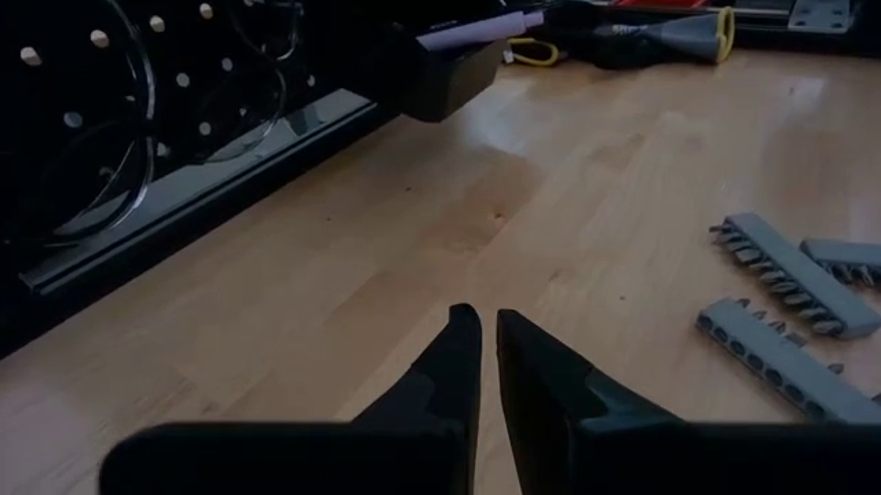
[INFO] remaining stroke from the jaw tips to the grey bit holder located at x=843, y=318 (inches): 3.0
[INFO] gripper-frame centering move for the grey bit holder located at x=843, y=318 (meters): right by 0.165 / down by 0.038
